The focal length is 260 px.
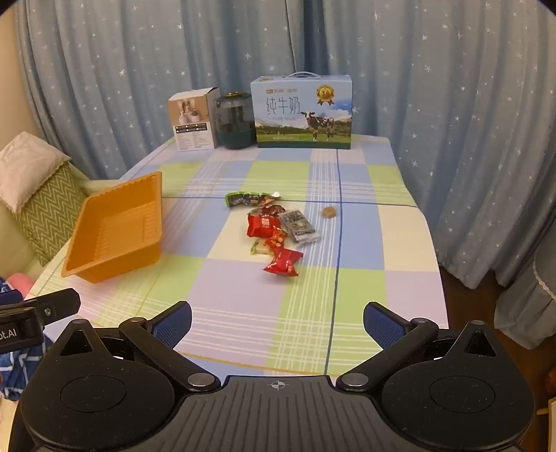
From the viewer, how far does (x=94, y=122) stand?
1030 mm

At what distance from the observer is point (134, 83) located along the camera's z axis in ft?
2.905

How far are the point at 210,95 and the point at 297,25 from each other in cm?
35.5

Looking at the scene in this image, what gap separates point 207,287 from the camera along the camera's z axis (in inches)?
15.38

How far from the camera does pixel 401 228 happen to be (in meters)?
0.457

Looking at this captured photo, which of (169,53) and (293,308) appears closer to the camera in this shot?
(293,308)

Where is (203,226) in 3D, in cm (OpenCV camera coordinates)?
(-14.8, 0.0, 50.8)

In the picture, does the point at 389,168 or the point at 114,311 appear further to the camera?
the point at 389,168

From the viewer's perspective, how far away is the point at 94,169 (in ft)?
4.088

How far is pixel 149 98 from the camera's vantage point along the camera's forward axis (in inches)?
36.73

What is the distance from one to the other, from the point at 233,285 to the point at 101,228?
1.292 feet

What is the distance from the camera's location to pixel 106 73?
34.28 inches

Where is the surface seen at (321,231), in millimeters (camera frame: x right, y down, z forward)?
(78, 10, 471)

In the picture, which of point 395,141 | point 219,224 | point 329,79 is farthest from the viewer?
point 395,141

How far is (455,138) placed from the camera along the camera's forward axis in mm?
818

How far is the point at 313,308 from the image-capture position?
0.349 metres

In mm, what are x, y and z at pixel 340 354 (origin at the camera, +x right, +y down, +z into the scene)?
(78, 158, 292)

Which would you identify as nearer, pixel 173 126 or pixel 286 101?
pixel 286 101

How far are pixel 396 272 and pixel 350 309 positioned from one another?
0.344ft

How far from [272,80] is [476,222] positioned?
1074 mm

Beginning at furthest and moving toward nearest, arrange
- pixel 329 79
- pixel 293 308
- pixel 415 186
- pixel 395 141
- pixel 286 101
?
pixel 415 186 → pixel 395 141 → pixel 286 101 → pixel 329 79 → pixel 293 308

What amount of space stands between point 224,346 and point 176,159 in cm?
63.8

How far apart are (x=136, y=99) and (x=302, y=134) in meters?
0.781
